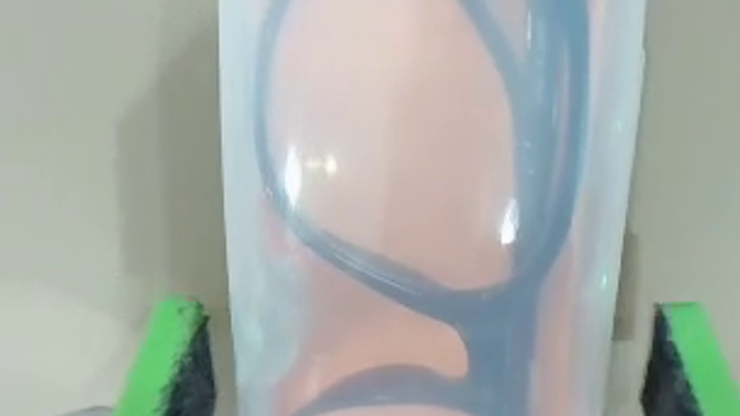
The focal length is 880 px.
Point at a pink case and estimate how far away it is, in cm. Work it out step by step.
Pixel: (422, 217)
Opposite edges: (225, 226), (624, 226)
Size in pixels = 624 − 225 = 399 px
True size ≈ 7.1 cm
Distance = focal length × true size / size in pixels = 880 × 7.1 / 399 = 15.7 cm
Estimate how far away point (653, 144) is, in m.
0.157
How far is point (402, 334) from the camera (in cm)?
15.0
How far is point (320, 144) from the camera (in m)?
0.142
